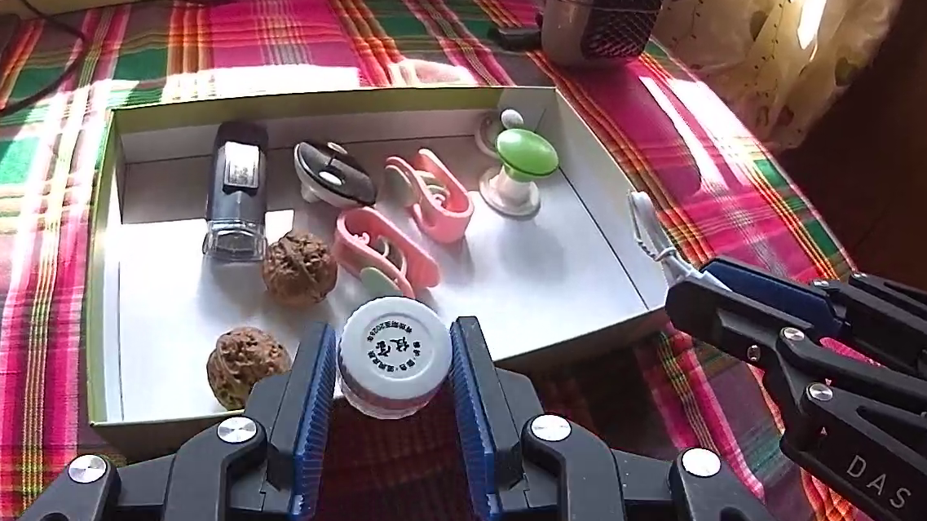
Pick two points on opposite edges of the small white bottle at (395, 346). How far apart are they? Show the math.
Physical span ≈ 3.0 cm
Opposite edges: (395, 295), (395, 418)
Apparent span = 418 - 295 = 123 px
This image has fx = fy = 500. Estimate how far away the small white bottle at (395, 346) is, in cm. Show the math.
Depth = focal length * physical span / apparent span = 500 * 3.0 / 123 = 12.2 cm
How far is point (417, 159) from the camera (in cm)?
24.9
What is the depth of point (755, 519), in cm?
4.9
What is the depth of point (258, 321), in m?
0.187
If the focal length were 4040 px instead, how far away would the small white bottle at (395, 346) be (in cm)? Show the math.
Depth = focal length * physical span / apparent span = 4040 * 3.0 / 123 = 98.5 cm
